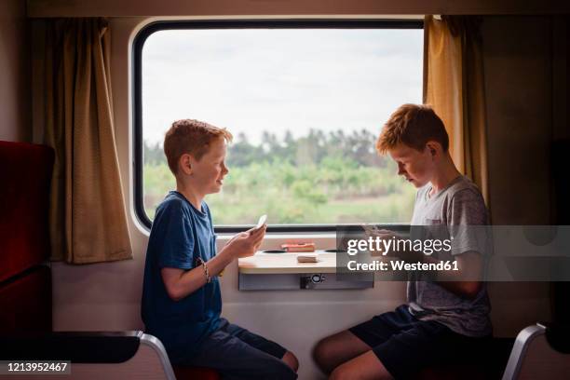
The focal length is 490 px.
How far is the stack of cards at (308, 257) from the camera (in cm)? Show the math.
Edges: (296, 258), (317, 258)
True span ≈ 11.8 cm
Span in pixels = 317 - 296 = 21 px
Depth = focal length × true span / span in pixels = 490 × 11.8 / 21 = 275.3 cm
